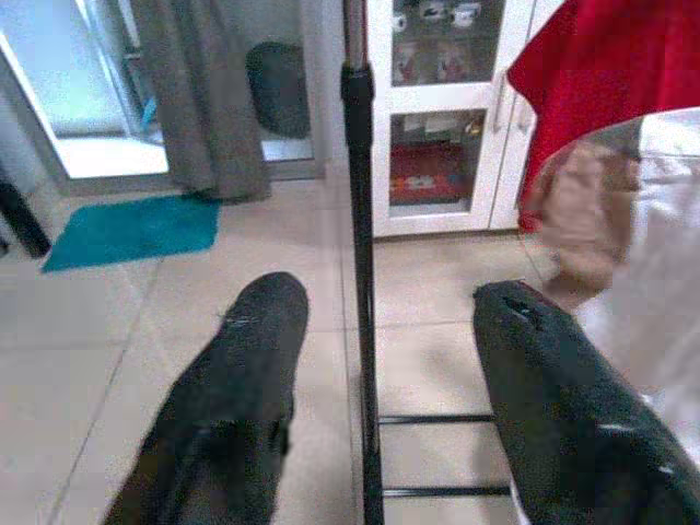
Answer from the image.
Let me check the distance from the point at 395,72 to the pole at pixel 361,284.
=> 63.9 centimetres.
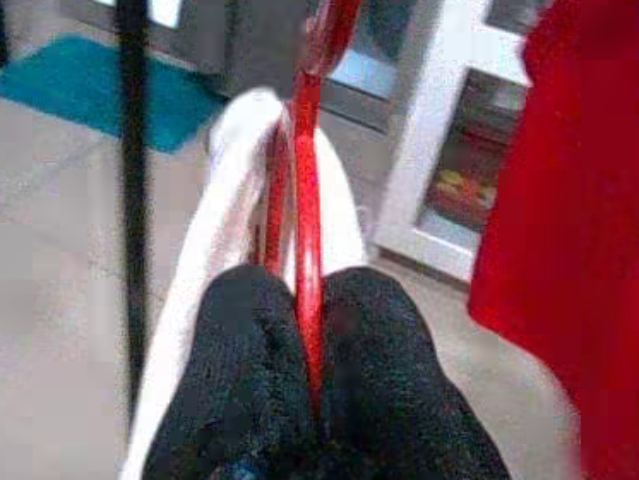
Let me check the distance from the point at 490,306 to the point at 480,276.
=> 2.1 centimetres.
